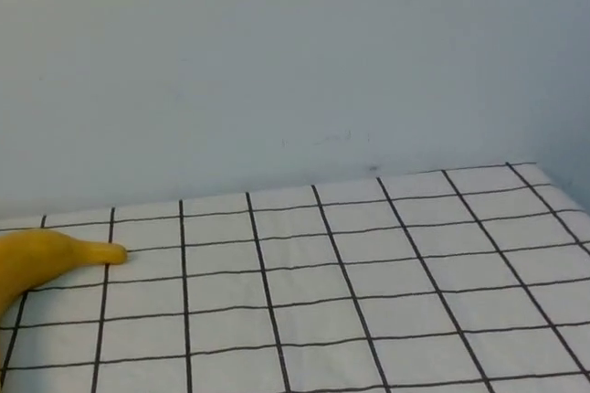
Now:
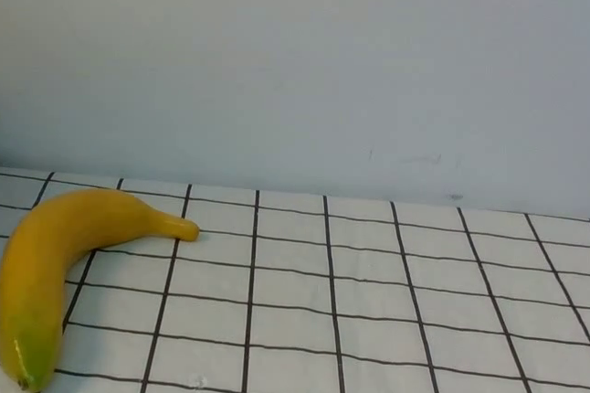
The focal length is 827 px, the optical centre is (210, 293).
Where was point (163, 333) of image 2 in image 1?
[104, 359]
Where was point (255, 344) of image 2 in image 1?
[195, 352]
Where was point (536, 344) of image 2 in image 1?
[468, 295]
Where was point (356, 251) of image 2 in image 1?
[284, 240]
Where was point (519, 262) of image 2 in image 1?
[442, 219]
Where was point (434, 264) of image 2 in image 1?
[361, 238]
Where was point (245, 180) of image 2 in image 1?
[166, 193]
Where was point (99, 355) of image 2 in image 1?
out of view
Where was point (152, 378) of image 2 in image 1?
out of view
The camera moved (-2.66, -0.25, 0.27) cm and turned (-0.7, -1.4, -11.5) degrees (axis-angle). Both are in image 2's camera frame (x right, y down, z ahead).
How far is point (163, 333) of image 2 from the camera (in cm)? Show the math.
In image 1: (104, 359)
Lens distortion: small
With the camera's turn undone = (104, 359) rotated by (0.7, 1.4, 11.5) degrees = (114, 328)
Parallax in x = 114 - 163 = -49 px
Pixels from centre = 114 - 210 = -96 px
Depth = (focal length * move right - pixels from centre * move ahead) / parallax = (827 * (-2.66) - (-96) * 0.27) / (-49) = (-2199.82 - (-25.92)) / (-49) = -2173.9 / (-49) = 44.4 cm
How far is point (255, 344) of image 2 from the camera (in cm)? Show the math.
In image 1: (195, 352)
Lens distortion: small
With the camera's turn undone = (195, 352) rotated by (0.7, 1.4, 11.5) degrees = (205, 340)
Parallax in x = 205 - 255 = -50 px
Pixels from centre = 205 - 210 = -5 px
Depth = (focal length * move right - pixels from centre * move ahead) / parallax = (827 * (-2.66) - (-5) * 0.27) / (-50) = (-2199.82 - (-1.35)) / (-50) = -2198.47 / (-50) = 44.0 cm
